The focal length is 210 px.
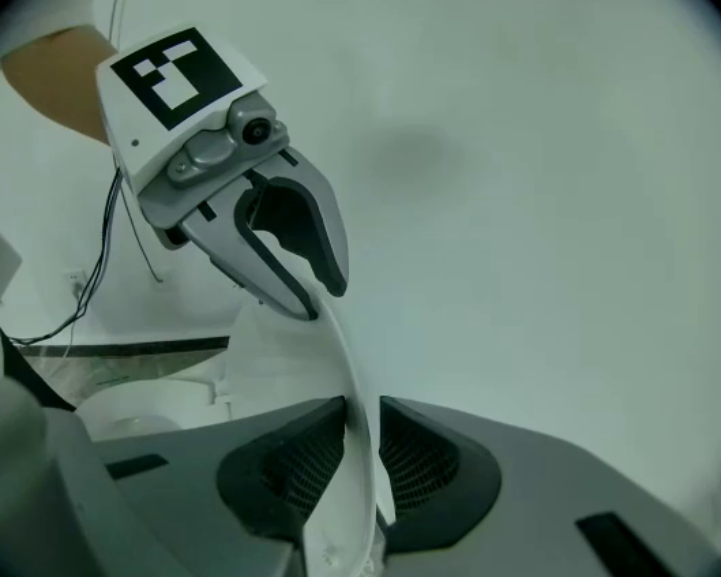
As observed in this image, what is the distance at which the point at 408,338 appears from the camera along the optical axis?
413mm

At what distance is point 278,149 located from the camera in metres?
0.116

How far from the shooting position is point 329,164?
0.544 metres

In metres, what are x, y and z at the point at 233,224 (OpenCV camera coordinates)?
(-0.071, -0.037, 0.103)

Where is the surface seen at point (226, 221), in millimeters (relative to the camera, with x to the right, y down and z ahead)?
(-74, -38, 101)

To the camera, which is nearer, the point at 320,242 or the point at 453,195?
the point at 320,242

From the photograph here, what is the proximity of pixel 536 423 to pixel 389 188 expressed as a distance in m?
0.538

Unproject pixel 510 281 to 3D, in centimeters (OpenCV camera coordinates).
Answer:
(23.7, -1.3, 28.6)

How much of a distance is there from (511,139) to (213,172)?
416 mm

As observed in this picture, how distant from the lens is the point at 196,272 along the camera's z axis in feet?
1.892

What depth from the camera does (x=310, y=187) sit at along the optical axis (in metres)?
0.133

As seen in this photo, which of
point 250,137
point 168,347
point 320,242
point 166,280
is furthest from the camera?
point 168,347

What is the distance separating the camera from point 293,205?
0.141 m

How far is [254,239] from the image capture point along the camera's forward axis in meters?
0.110

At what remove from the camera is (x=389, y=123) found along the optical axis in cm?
45.4

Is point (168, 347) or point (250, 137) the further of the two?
point (168, 347)

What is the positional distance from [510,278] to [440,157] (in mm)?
279

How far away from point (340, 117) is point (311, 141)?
0.099m

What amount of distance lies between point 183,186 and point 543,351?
42.2 centimetres

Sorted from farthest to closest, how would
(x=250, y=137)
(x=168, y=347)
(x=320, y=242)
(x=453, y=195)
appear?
(x=168, y=347) → (x=453, y=195) → (x=320, y=242) → (x=250, y=137)

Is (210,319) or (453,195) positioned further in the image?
(210,319)

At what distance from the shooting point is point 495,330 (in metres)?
0.300

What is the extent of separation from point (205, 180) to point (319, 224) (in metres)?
0.075
